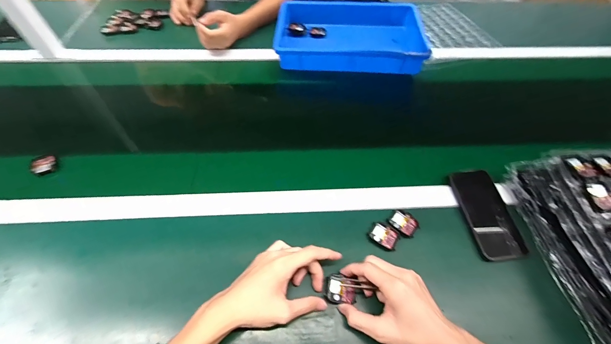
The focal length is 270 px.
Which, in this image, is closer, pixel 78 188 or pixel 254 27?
pixel 78 188

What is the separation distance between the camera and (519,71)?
27.45 inches

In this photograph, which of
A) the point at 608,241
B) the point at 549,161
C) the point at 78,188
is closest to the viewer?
the point at 608,241

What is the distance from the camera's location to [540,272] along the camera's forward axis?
0.410m

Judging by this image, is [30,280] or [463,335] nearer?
[463,335]

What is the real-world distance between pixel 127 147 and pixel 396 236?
965 mm

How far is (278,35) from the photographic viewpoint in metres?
0.653

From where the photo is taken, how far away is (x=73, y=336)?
406 millimetres

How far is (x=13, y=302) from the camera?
37.8cm

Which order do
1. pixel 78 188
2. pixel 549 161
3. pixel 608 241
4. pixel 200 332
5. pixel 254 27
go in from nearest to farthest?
1. pixel 200 332
2. pixel 608 241
3. pixel 549 161
4. pixel 78 188
5. pixel 254 27

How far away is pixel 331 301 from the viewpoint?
0.385 meters

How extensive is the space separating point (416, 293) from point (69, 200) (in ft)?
1.920

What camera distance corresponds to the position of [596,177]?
39.7 centimetres

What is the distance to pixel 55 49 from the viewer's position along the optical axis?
67.5 cm

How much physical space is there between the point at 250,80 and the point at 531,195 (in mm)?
739

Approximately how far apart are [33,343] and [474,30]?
3.843 ft

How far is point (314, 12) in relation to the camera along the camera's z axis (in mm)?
777

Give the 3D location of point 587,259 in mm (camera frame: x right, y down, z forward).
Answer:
(383, 118, 369)

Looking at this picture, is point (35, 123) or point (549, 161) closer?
point (549, 161)

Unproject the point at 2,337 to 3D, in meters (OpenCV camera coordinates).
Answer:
(-0.400, 0.219, 0.359)

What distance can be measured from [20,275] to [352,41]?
835 mm

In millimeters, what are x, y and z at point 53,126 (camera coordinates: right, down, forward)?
(-907, -164, 980)

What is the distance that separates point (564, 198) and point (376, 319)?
1.085 ft
